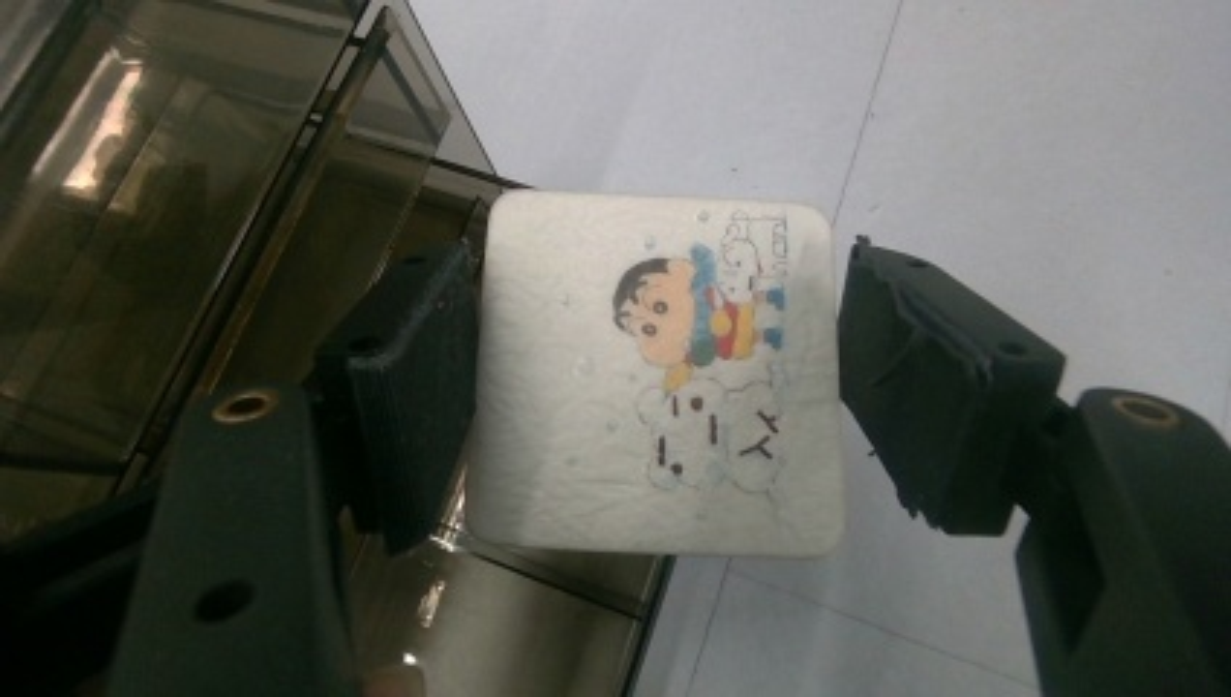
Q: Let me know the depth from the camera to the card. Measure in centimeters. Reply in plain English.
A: 8.6 cm or so.
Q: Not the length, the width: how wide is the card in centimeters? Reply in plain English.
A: Maybe 5.1 cm.
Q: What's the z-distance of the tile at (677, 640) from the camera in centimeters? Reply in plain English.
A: The tile at (677, 640) sits about 13.5 cm away.
